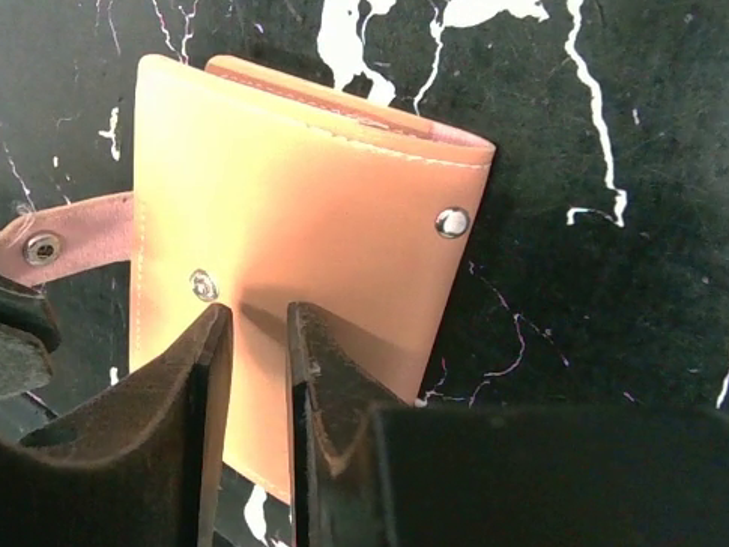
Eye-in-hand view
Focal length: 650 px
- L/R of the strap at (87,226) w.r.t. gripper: left
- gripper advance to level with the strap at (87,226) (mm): 28
